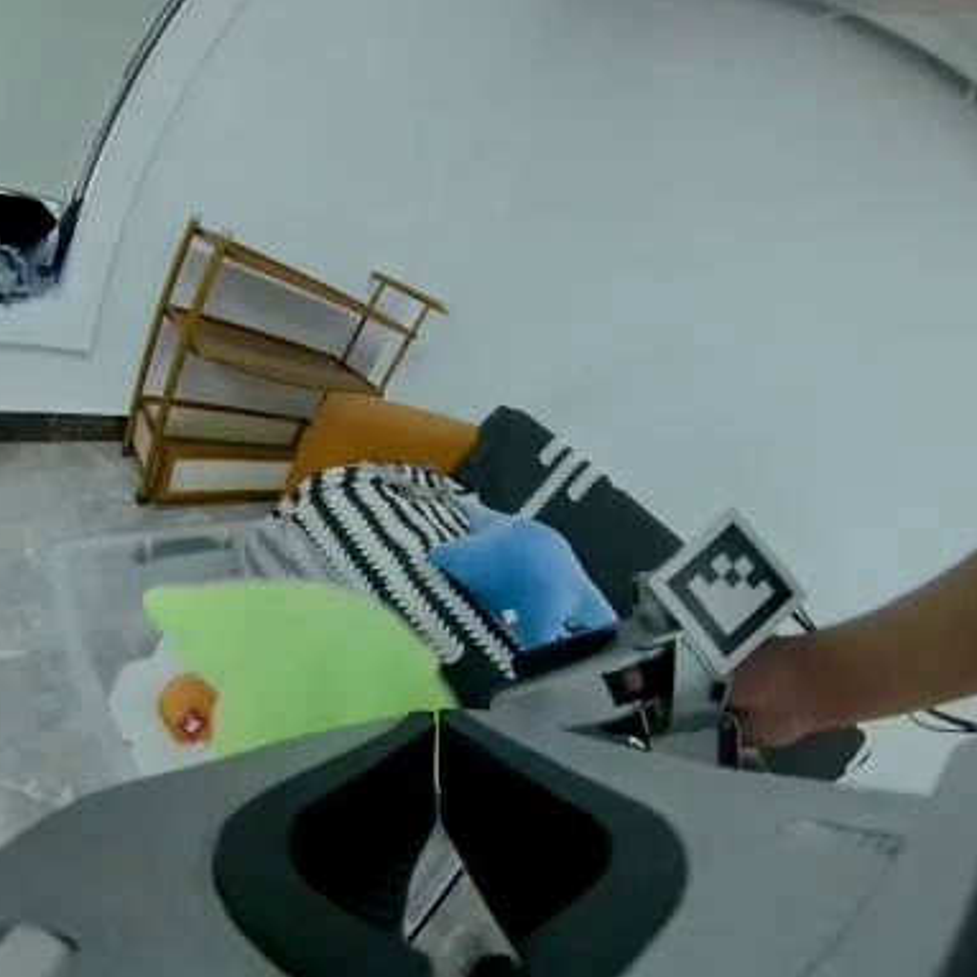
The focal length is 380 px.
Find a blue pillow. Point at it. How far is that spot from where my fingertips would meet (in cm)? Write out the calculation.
Where the fingertips would meet: at (464, 696), depth ≈ 11.0 cm
Blue pillow: at (519, 567), depth ≈ 63.2 cm
Ahead = object depth − fingertip depth = 63.2 − 11.0 = 52.2 cm
Right of the fingertips ≈ 12.8 cm
Down from the fingertips ≈ 2.6 cm
Total distance = √(ahead² + right² + down²) = √(52.2² + 12.8² + 2.6²) = 53.8 cm
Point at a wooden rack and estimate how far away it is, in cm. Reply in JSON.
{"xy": [197, 452], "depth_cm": 91.6}
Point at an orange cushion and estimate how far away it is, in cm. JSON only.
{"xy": [350, 429], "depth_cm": 71.2}
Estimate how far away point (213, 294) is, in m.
0.915
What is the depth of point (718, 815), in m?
0.049
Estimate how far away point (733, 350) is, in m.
0.861
